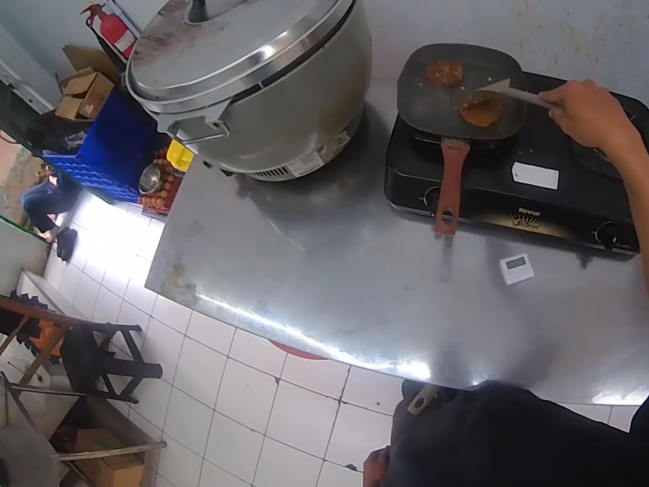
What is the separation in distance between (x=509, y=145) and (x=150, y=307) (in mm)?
2038

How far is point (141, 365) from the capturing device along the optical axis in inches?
66.45

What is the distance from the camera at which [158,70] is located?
0.50 metres

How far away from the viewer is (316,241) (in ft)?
2.65

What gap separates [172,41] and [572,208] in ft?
2.56

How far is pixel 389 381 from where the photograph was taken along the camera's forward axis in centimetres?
139.0

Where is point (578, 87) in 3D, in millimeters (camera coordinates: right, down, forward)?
(292, -182, 309)

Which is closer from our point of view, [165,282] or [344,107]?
[344,107]

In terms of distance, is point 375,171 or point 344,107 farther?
point 375,171

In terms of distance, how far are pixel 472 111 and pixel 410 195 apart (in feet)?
0.68

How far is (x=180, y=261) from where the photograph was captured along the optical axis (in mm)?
875

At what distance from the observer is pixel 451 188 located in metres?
0.53

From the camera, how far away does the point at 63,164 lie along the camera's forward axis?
1710 mm

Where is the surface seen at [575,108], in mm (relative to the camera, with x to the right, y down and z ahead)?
(277, -149, 306)

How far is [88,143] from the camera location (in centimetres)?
154.6

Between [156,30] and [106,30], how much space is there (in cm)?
99.0

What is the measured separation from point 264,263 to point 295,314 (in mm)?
148

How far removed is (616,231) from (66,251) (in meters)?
3.38

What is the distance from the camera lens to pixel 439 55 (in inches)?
24.78

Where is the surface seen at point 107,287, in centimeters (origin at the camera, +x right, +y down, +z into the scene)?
(-156.8, 33.7, 220.5)

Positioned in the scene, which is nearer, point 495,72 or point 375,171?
point 495,72
